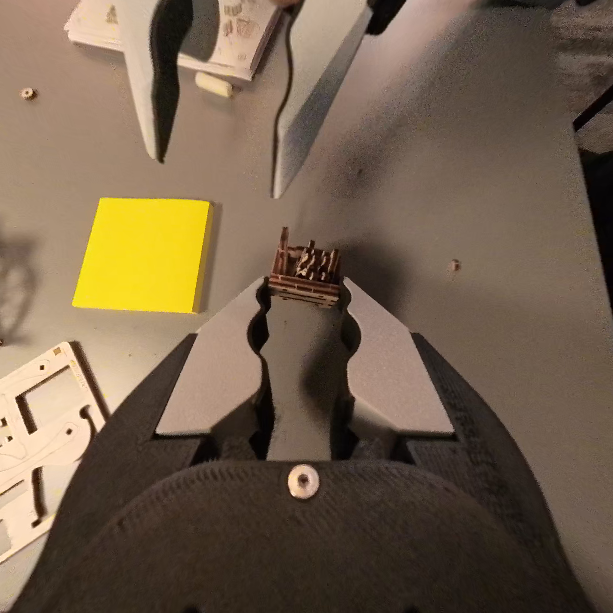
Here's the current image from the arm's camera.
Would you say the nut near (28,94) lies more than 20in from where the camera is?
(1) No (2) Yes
(1) No

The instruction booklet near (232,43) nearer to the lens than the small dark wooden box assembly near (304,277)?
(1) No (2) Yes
(1) No

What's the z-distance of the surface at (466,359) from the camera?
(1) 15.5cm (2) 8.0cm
(1) 15.5cm

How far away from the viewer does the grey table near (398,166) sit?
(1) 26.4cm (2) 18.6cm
(2) 18.6cm

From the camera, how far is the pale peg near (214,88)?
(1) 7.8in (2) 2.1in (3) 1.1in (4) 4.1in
(1) 7.8in

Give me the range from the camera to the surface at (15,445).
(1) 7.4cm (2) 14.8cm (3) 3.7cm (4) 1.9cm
(2) 14.8cm

